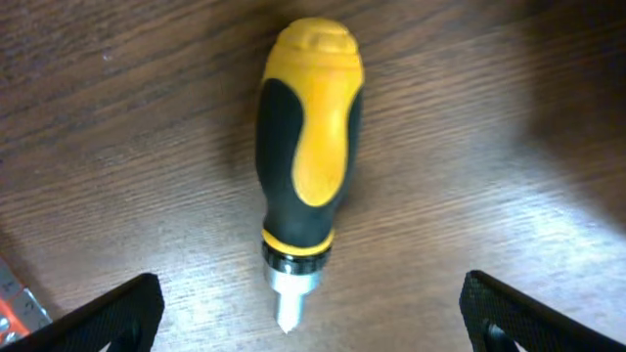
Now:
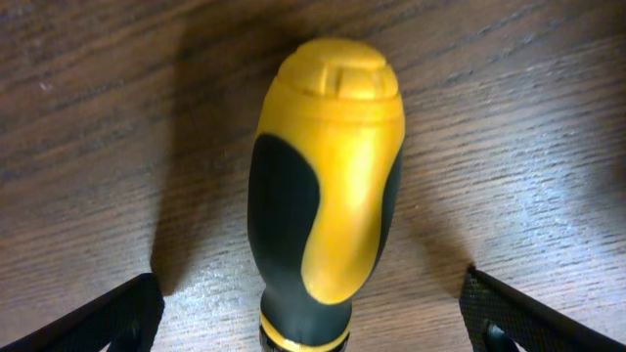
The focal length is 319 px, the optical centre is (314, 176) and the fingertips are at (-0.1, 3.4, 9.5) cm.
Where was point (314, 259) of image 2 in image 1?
[301, 168]
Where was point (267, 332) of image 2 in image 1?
[267, 241]
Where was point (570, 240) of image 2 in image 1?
[502, 180]
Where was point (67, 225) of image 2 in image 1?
[113, 169]
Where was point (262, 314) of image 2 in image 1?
[264, 229]
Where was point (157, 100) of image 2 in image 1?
[188, 67]
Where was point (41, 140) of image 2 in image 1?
[99, 99]
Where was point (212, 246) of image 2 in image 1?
[225, 187]
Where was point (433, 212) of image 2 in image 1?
[396, 157]
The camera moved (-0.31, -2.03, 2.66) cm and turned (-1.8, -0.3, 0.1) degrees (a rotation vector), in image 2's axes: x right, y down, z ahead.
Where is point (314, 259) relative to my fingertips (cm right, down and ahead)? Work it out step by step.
Match in image 1: (301, 168)
Lens distortion: small
Corrected for the turn = (301, 168) rotated by (1.8, 0.3, -0.1) degrees = (303, 158)
Shift in y = 158 - 259 = -101 px
Pixels from centre = 158 - 176 = -18 px
Depth = (focal length · move down - pixels from centre · move ahead) / shift = (319 · (-2.03) - (-18) · 2.66) / (-101) = (-647.57 - (-47.88)) / (-101) = -599.69 / (-101) = 5.9 cm
Right of the camera = (x - centre x) · depth / focal length = (314 - 314) · 5.9 / 319 = 0.0 cm
Down from the camera = (y - centre y) · depth / focal length = (259 - 176) · 5.9 / 319 = 1.5 cm
From the fingertips = (right, down, depth) - fingertips = (0.0, 1.5, 5.9) - (-0.1, 3.4, 9.5) = (0.1, -1.9, -3.6) cm
If I closed now, would that point be between the fingertips? no
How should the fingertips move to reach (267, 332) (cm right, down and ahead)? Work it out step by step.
Match in image 1: (267, 241)
Lens distortion: small
Corrected for the turn = (267, 241) rotated by (1.8, 0.3, -0.1) degrees = (269, 231)
Shift in y = 231 - 332 = -101 px
Pixels from centre = 231 - 176 = 55 px
Depth = (focal length · move down - pixels from centre · move ahead) / shift = (319 · (-2.03) - 55 · 2.66) / (-101) = (-647.57 - 146.3) / (-101) = -793.87 / (-101) = 7.9 cm
Right of the camera = (x - centre x) · depth / focal length = (267 - 314) · 7.9 / 319 = -1.2 cm
Down from the camera = (y - centre y) · depth / focal length = (332 - 176) · 7.9 / 319 = 3.9 cm
From the fingertips = (right, down, depth) - fingertips = (-1.2, 3.9, 7.9) - (-0.1, 3.4, 9.5) = (-1.1, 0.5, -1.6) cm
If I closed now, would that point be between the fingertips? yes
